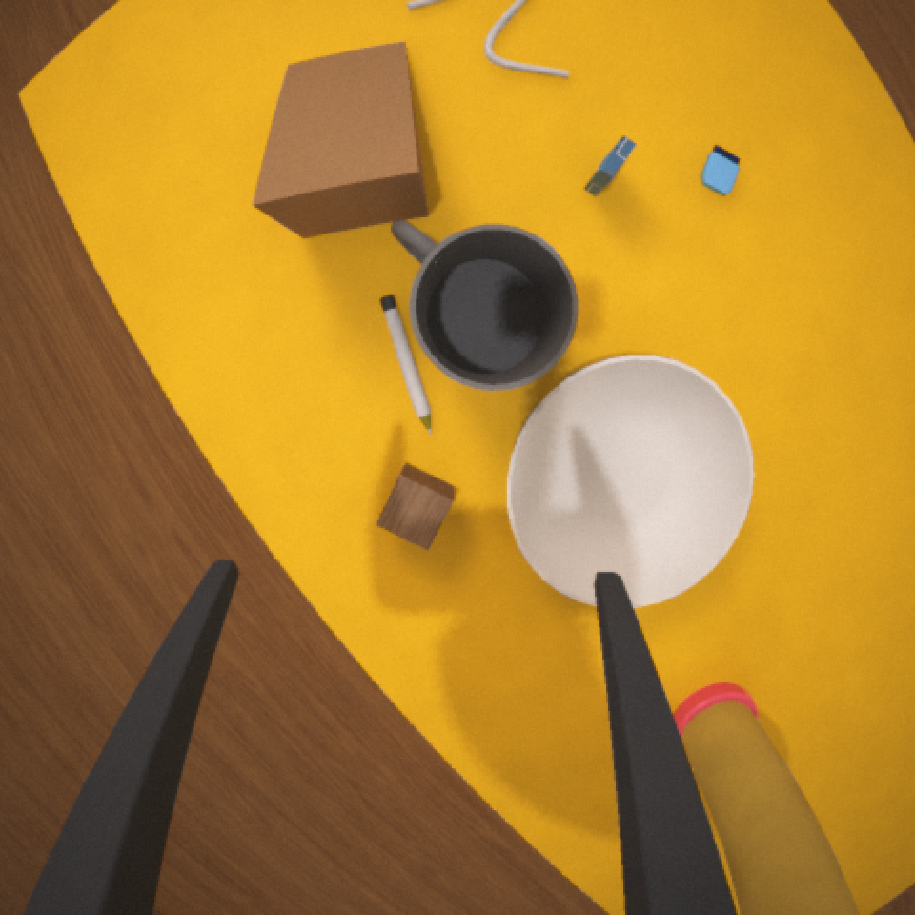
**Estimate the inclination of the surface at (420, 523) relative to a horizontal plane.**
approximately 0°

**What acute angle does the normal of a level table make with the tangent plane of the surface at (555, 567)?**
approximately 34°

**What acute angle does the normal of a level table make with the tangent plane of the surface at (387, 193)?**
approximately 0°

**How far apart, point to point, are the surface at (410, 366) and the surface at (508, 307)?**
approximately 81 millimeters

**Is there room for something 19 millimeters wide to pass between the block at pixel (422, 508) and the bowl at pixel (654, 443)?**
yes

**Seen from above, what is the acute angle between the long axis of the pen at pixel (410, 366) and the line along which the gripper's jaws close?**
approximately 72°

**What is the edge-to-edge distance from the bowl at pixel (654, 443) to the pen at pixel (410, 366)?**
approximately 68 millimeters

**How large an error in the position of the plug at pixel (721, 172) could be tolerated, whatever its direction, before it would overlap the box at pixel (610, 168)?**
approximately 69 millimeters

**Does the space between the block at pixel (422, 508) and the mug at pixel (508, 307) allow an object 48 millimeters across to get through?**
yes

